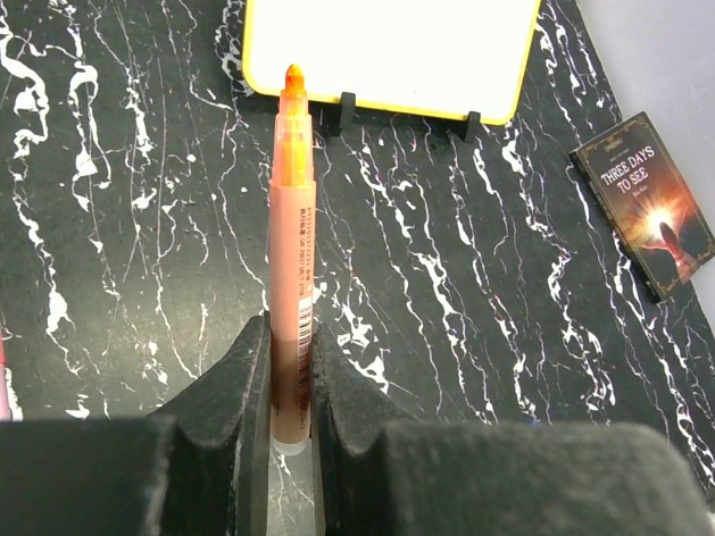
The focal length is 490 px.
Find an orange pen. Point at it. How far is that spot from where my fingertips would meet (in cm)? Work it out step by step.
Where the fingertips would meet: pixel (291, 330), depth ≈ 14.9 cm
Orange pen: pixel (291, 177), depth ≈ 10.7 cm
Forward = object depth - fingertip depth = 10.7 - 14.9 = -4.2 cm
Right of the fingertips ≈ 0.1 cm
Down from the fingertips ≈ -3.8 cm
Total distance = √(forward² + right² + down²) = √((-4.2)² + 0.1² + (-3.8)²) = 5.7 cm
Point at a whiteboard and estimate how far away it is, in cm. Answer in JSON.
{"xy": [422, 50], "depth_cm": 44.9}
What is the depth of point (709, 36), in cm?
59.8
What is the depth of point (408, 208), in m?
0.469
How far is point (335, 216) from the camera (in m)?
0.434
